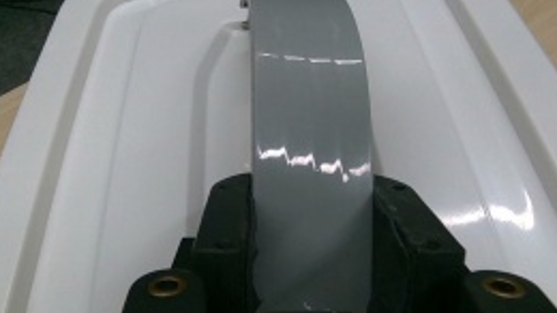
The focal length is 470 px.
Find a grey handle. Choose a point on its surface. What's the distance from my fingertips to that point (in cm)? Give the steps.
Where the fingertips would meet: at (309, 222), depth ≈ 11.4 cm
Grey handle: at (309, 148), depth ≈ 10.5 cm
Ahead = object depth - fingertip depth = 10.5 - 11.4 = -0.9 cm
Right of the fingertips ≈ -0.1 cm
Down from the fingertips ≈ -1.7 cm
Distance = √(ahead² + right² + down²) = √((-0.9)² + (-0.1)² + (-1.7)²) = 1.9 cm
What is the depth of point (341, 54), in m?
0.12
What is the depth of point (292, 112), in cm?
10.9
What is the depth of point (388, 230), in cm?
8.8
